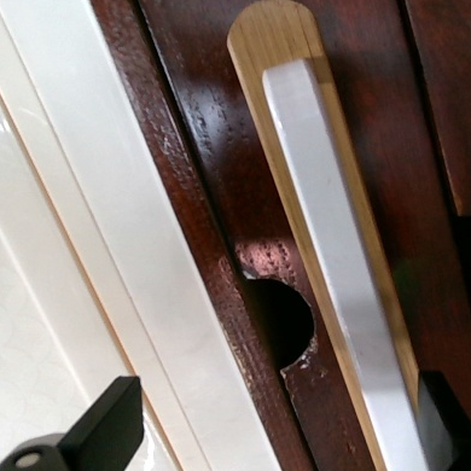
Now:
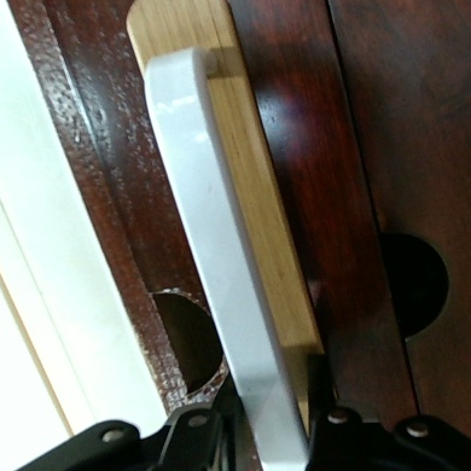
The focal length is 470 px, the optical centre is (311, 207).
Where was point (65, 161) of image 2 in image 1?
[154, 168]
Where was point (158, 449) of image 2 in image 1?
on the gripper
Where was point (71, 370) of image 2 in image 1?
[160, 371]
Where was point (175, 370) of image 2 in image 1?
[262, 363]
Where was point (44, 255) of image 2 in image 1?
[132, 261]
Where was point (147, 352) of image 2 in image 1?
[236, 347]
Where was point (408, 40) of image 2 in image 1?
out of view
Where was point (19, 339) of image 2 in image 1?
[109, 345]
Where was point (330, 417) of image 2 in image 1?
on the gripper
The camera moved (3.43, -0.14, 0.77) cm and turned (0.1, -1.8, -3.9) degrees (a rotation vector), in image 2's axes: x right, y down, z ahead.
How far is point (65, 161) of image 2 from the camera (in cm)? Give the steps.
In image 1: (154, 168)
Lens distortion: small
Corrected for the turn = (154, 168) rotated by (-0.1, 1.8, 3.9) degrees = (173, 159)
Shift in x = 173 − 65 = 108 px
Pixels from centre = 173 − 311 = -138 px
Depth = (focal length × move right − pixels from centre × move ahead) ÷ shift = (470 × 3.43 − (-138) × 0.77) ÷ 108 = (1612.1 − (-106.26)) ÷ 108 = 1718.36 ÷ 108 = 15.9 cm
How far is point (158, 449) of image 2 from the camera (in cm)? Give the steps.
In image 1: it moves with the camera, so can't triangulate
Estimated depth ≈ 11.1 cm
